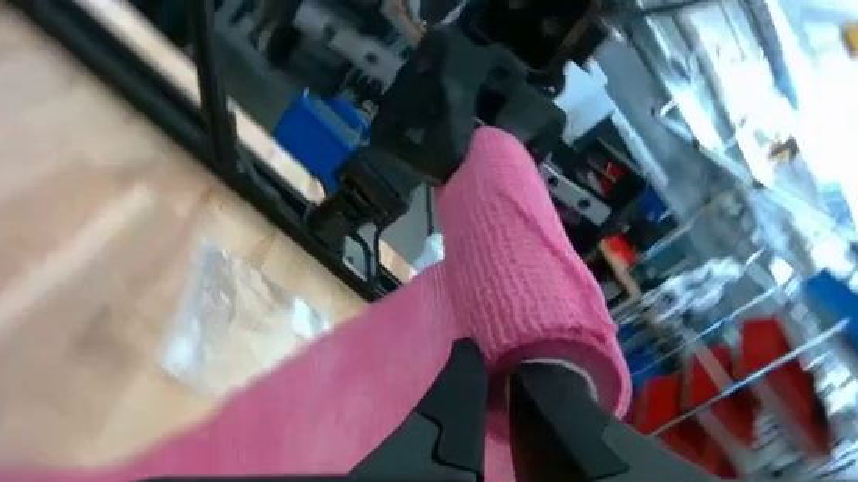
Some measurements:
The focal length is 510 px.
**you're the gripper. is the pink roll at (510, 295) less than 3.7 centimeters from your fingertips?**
Yes.

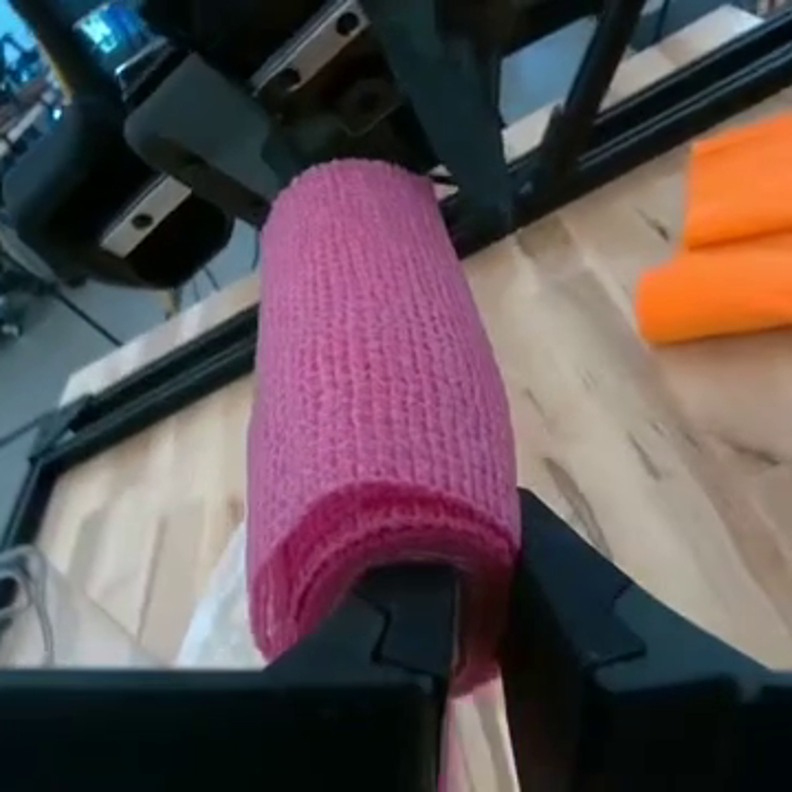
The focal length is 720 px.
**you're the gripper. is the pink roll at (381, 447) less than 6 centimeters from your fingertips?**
Yes.

